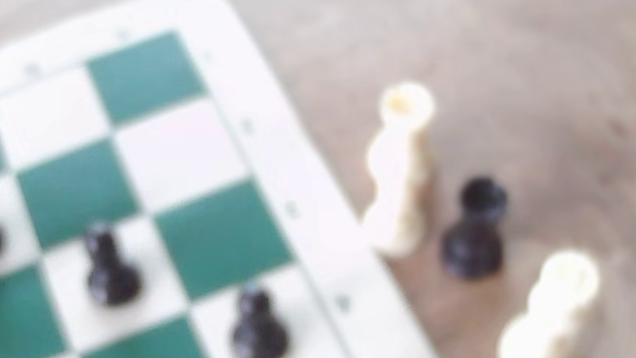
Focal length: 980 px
Along the camera's viewing axis, the surface at [373, 82] is 342 mm out.
Along the camera's viewing axis, the surface at [343, 59] is 347 mm out.
Along the camera's viewing axis, the surface at [626, 337] is 285 mm out.
Along the camera's viewing axis, the surface at [218, 89] is 338 mm out.
Along the camera's viewing axis, the surface at [172, 150] is 322 mm out.
Along the camera's viewing axis, the surface at [267, 37] is 354 mm out.
The z-distance from the camera to the surface at [557, 328] is 249 mm.
In the real scene, the surface at [218, 89] and the surface at [343, 59] are separated by 46 mm, point to point.
